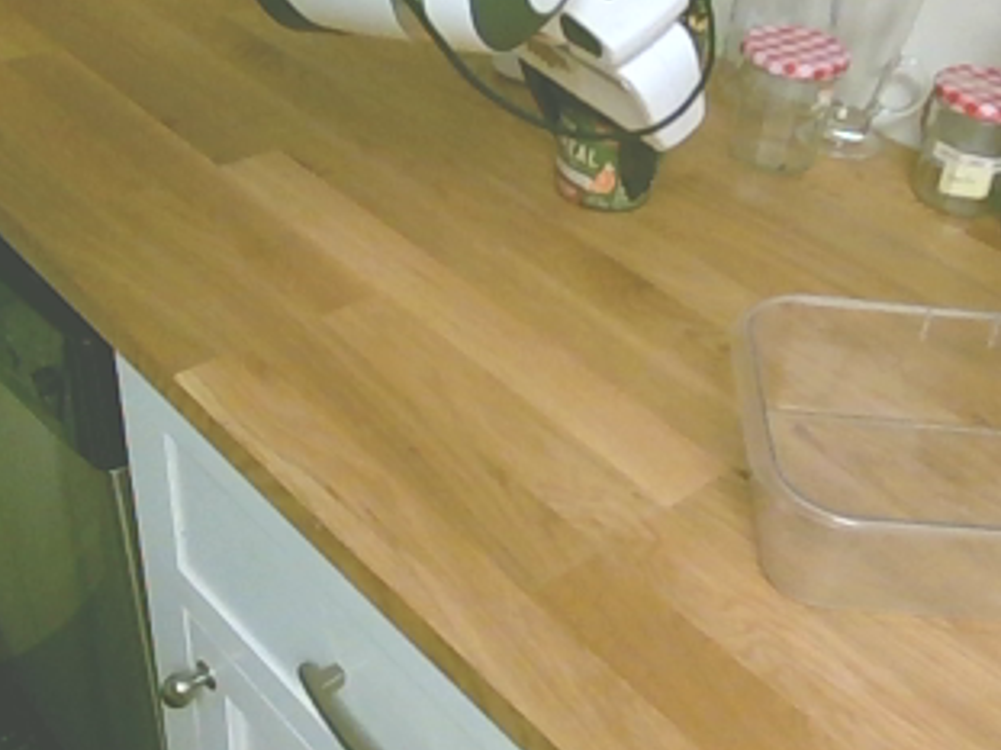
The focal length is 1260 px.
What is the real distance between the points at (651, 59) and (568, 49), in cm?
8.0
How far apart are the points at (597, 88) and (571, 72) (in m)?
0.025
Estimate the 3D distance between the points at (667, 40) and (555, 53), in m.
0.099
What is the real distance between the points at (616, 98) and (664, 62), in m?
0.055
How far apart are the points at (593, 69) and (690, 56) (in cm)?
6.7
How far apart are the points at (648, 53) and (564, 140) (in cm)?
19.7
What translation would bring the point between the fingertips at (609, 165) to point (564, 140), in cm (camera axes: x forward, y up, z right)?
0.6, 2.0, -3.3
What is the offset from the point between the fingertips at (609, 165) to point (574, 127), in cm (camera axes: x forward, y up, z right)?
0.5, 2.9, -2.6
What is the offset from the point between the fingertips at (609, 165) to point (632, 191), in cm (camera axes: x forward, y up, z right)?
-3.2, -2.3, 1.4
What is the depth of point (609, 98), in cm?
79.4
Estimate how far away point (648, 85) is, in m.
0.739
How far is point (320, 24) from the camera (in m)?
0.678
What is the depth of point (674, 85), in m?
0.749
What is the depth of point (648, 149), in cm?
85.3
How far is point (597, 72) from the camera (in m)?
0.784
